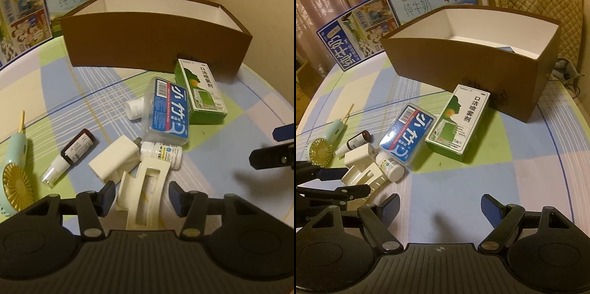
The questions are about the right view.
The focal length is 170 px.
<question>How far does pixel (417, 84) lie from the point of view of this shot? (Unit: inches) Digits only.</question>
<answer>14.5</answer>
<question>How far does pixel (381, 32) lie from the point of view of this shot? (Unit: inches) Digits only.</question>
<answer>18.5</answer>
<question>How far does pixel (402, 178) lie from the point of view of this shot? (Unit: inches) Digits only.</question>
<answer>9.8</answer>
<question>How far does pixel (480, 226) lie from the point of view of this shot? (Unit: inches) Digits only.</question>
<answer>7.4</answer>
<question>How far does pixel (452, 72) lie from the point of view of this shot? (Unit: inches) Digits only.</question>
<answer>10.7</answer>
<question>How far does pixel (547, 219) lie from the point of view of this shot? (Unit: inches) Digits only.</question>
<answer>2.6</answer>
